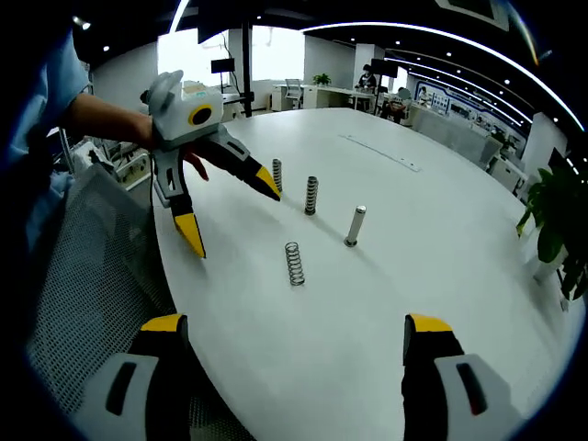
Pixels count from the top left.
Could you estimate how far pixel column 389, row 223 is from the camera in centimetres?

27.9

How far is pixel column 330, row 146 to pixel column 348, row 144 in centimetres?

7.0

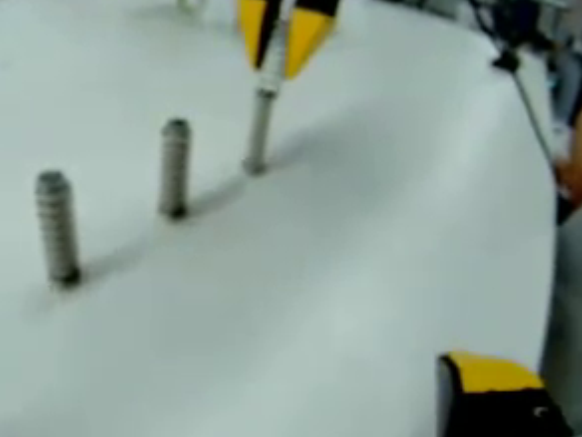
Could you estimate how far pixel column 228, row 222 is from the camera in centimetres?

24.2

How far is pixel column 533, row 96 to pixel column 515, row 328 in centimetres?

69.5

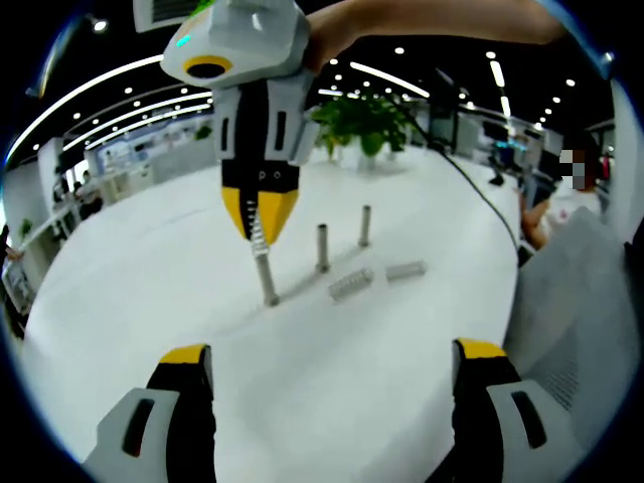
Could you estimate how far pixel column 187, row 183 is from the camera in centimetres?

67.1

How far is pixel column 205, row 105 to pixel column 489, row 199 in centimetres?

598.0

